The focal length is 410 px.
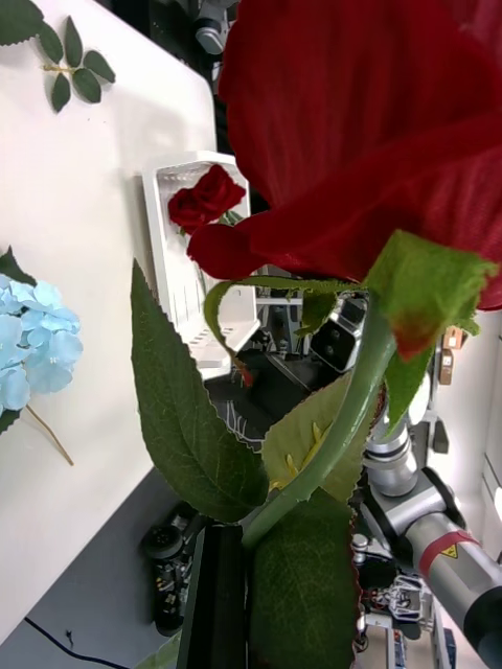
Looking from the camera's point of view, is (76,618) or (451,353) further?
(451,353)

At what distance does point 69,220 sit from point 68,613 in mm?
1762

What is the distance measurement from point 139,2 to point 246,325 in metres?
1.634

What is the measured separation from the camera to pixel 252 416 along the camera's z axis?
0.378 metres

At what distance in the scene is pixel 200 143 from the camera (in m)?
0.895

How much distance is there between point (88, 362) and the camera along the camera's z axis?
569 millimetres

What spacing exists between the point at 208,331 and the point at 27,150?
50.8 centimetres

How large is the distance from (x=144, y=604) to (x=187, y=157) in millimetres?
2356

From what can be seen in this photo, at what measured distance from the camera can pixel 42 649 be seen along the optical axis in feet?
4.951

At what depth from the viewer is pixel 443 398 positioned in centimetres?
581.7

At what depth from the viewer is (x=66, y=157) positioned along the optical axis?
515mm

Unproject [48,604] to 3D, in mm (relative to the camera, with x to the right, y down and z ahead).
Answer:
(-757, 1025, 1536)

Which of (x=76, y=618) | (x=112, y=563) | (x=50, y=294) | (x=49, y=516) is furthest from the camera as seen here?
(x=112, y=563)

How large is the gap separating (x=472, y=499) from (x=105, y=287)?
6743 millimetres

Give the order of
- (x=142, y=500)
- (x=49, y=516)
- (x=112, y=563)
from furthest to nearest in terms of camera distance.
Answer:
(x=142, y=500) > (x=112, y=563) > (x=49, y=516)

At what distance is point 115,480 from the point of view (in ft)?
2.092

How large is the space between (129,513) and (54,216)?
73.74 inches

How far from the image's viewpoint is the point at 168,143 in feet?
2.503

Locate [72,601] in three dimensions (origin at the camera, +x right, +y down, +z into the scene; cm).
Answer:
(-71.8, 109.1, 165.5)

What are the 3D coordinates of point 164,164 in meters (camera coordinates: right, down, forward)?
(-0.131, -0.265, 0.636)

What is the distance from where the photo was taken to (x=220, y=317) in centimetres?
96.4

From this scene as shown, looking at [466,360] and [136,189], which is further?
[466,360]

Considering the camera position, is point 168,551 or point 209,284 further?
point 168,551
